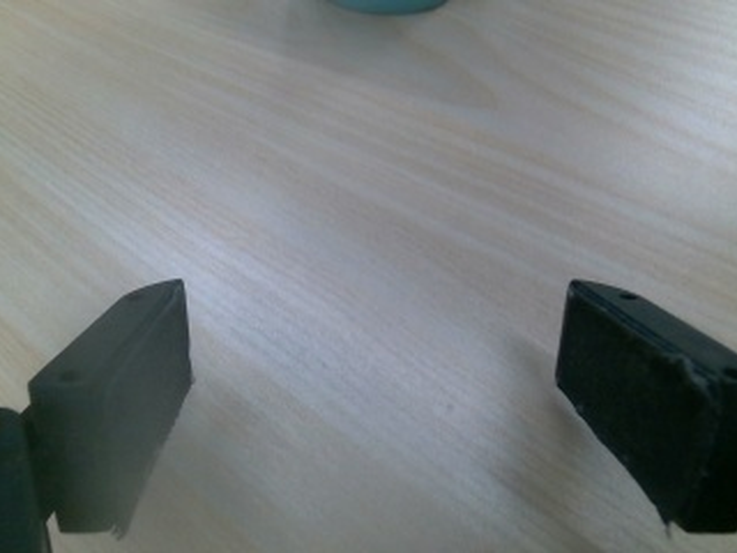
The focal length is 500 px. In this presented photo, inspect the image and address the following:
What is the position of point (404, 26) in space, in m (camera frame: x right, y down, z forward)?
(0.012, -0.085, 0.171)

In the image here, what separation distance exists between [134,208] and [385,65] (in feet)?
0.297

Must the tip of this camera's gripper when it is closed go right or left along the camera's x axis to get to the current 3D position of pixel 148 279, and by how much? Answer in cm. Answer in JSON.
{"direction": "left", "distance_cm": 5.8}

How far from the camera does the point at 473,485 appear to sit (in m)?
0.107

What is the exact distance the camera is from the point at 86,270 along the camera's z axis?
0.127 metres

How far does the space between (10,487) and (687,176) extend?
0.540 feet

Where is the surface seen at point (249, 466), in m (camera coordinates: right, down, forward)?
(-0.026, 0.042, 0.107)

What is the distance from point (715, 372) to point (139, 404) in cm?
7.8

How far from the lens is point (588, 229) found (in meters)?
0.136

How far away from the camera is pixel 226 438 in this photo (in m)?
0.110

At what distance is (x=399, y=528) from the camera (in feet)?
0.338

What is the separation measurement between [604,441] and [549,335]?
4.1cm

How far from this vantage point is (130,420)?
0.226 ft

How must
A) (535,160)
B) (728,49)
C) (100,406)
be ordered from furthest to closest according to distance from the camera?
(728,49) > (535,160) > (100,406)

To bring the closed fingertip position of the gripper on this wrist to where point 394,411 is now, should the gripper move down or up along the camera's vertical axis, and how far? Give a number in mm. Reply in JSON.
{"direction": "down", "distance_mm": 24}

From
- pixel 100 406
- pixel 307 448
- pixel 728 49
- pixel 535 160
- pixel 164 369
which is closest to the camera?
pixel 100 406

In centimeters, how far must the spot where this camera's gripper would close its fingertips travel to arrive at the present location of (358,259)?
2.1

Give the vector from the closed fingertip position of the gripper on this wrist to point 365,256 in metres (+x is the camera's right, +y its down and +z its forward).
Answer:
(-0.001, -0.011, 0.018)

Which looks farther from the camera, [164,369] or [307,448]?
[307,448]

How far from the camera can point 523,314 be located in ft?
0.409

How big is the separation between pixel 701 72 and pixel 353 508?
164 mm

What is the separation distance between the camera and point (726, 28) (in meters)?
0.171

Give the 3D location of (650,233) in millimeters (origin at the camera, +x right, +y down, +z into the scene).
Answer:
(73, -11, 136)

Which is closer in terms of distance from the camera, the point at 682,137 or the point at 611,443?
the point at 611,443

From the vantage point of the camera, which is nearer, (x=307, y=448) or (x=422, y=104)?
(x=307, y=448)

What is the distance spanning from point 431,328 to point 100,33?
156 mm

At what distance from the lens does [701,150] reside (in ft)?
0.485
